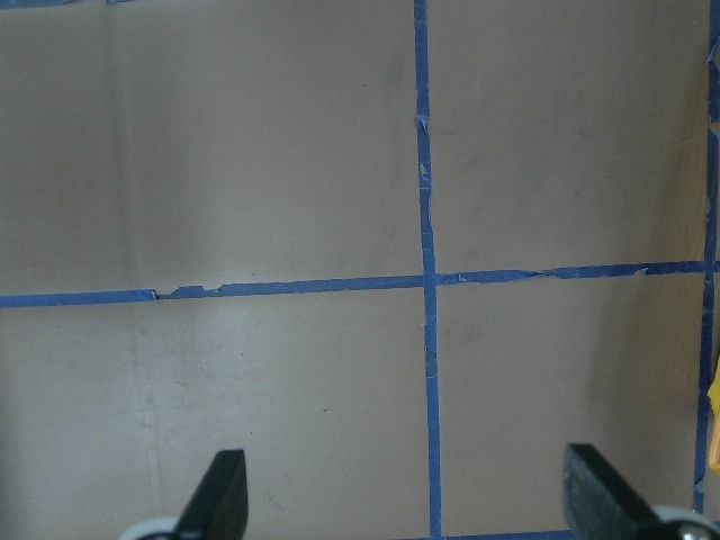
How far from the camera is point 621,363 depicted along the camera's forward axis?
447 millimetres

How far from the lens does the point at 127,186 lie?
0.422m

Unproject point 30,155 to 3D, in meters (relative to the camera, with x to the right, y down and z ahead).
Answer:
(-0.271, -0.089, 0.418)

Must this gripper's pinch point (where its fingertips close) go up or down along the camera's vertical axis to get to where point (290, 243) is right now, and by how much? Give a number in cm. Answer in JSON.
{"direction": "up", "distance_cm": 7.9}

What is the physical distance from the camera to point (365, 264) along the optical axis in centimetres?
43.3

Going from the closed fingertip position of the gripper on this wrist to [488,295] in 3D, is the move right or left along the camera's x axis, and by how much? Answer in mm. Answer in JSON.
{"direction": "right", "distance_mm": 92}

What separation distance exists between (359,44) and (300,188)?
122mm

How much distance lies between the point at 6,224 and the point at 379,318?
31.7 cm

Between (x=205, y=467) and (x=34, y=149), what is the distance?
0.987 ft

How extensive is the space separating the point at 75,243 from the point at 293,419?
23.3 cm

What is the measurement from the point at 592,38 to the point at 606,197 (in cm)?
12.7

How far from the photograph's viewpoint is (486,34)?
410mm

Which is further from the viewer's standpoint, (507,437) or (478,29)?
(507,437)

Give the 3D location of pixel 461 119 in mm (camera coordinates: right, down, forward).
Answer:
(76, -118, 419)

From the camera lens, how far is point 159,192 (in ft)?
1.388

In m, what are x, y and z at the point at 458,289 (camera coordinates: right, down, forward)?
(0.077, 0.019, 0.437)

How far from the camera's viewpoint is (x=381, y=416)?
450mm

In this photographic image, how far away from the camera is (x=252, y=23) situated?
0.407 meters

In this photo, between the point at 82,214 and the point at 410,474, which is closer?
the point at 82,214

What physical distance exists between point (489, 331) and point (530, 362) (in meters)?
0.045

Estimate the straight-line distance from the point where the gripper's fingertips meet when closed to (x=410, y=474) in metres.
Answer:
0.323

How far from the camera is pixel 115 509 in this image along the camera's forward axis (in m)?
0.458

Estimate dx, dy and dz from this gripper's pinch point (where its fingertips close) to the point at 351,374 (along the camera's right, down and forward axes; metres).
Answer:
(-0.024, 0.032, 0.285)

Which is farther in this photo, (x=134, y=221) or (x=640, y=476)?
(x=640, y=476)

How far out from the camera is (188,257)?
16.93 inches
